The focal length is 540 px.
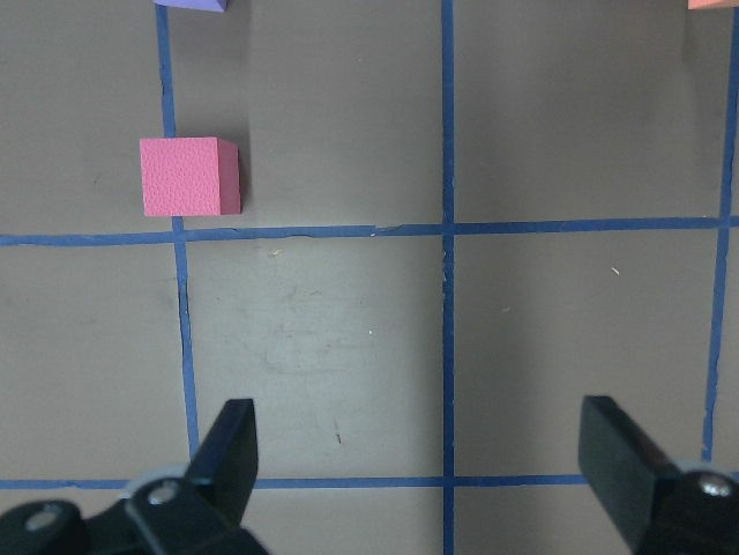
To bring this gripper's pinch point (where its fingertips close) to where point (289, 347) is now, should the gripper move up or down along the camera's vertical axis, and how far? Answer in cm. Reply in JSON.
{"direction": "down", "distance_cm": 2.7}

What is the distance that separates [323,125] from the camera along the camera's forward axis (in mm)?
465

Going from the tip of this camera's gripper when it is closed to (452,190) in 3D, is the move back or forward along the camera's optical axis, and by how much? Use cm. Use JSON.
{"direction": "forward", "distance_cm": 31.2}

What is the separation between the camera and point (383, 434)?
19.98 inches

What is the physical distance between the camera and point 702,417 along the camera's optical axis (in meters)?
0.50

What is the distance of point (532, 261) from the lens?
479mm

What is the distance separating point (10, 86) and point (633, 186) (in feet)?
1.79

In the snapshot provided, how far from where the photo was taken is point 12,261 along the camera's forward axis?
0.49 metres

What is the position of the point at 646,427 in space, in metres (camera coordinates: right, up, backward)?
(0.248, -0.140, -0.500)

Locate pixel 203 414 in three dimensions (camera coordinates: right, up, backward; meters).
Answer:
(-0.165, -0.131, -0.509)

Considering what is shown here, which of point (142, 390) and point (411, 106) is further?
point (142, 390)

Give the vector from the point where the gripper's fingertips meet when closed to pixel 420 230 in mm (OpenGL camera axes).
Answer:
(25, 78, -318)

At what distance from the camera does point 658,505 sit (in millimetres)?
103

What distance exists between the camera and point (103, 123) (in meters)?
0.47

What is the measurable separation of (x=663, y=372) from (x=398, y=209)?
0.28m

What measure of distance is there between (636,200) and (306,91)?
30.0 cm

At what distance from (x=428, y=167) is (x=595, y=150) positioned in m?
0.14

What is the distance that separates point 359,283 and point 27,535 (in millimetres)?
402

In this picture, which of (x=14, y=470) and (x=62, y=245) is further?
(x=14, y=470)

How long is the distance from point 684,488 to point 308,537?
1.618 ft

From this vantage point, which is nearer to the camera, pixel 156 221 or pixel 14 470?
pixel 156 221

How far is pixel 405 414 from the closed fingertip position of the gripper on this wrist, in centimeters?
35.7

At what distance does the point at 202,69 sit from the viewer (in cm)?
46.1

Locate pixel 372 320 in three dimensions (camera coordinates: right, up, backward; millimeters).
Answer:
(-6, -41, -491)

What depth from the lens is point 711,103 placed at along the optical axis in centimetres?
45.5
